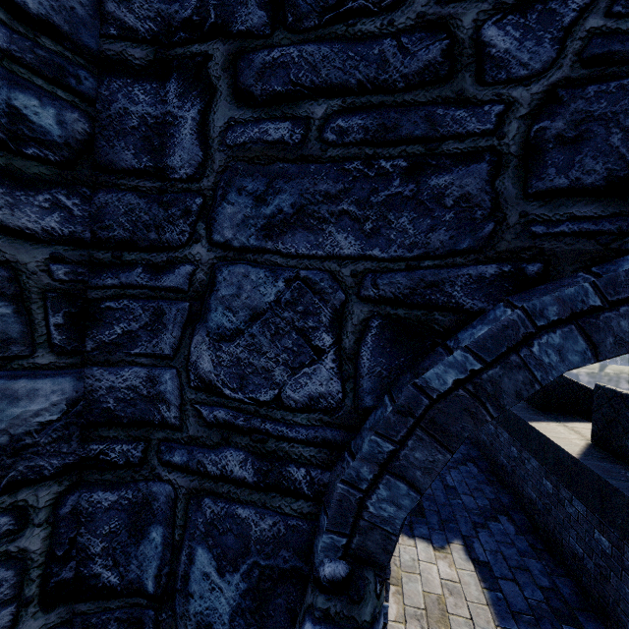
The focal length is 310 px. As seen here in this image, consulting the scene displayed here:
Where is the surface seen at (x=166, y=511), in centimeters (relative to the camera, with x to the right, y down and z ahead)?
(-74, 99, 158)

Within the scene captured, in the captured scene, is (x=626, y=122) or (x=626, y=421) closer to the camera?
(x=626, y=122)

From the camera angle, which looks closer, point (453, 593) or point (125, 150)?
point (125, 150)

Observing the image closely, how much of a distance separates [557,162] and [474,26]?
2.17ft

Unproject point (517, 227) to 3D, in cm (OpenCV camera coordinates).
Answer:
(81, -35, 126)

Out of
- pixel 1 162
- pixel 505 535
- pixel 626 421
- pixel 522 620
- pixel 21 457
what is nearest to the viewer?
pixel 1 162

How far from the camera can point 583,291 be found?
3.70 feet

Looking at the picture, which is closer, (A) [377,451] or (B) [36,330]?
(A) [377,451]

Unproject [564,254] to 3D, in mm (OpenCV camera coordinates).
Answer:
(973, -235, 1224)

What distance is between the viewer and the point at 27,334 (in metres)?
1.36

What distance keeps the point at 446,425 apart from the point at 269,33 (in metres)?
1.90

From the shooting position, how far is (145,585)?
1.61m

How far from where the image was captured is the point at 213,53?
1522 mm

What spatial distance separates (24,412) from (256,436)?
1.00 m

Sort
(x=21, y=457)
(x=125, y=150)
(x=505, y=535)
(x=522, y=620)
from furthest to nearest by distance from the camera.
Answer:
(x=505, y=535) > (x=522, y=620) > (x=125, y=150) > (x=21, y=457)

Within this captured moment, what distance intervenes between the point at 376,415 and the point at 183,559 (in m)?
1.24

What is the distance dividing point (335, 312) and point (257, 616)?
4.88 feet

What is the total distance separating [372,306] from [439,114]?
33.3 inches

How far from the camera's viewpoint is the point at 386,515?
127cm

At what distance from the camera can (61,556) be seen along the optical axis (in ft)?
4.93

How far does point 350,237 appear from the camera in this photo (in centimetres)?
139

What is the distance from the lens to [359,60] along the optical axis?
1.38m

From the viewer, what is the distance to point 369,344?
1378mm
